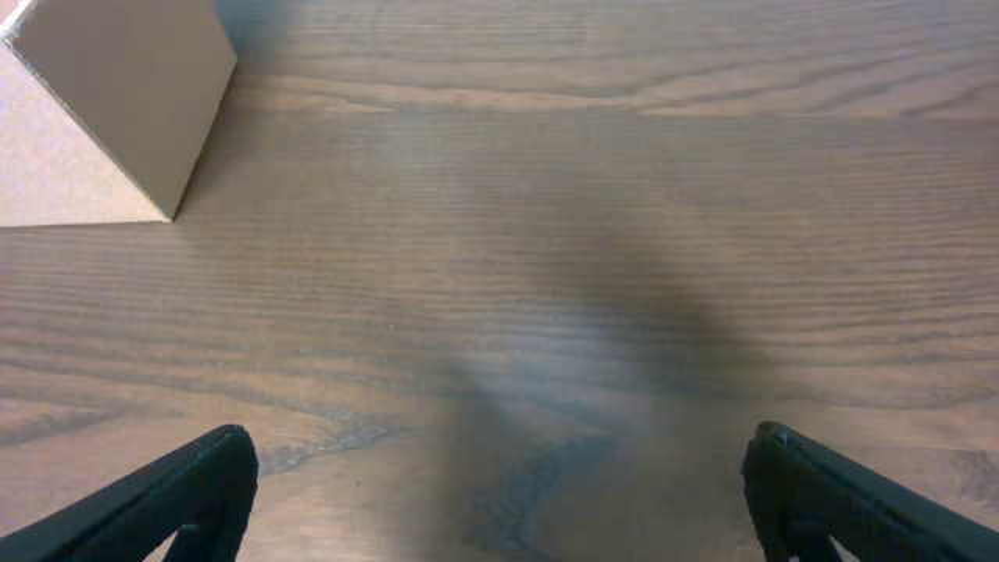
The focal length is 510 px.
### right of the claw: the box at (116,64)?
no

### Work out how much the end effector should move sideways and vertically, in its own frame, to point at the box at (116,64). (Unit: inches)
You'd move 6.4 inches left and 2.6 inches up.

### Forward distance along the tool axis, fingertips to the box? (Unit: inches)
6.2 inches or so.

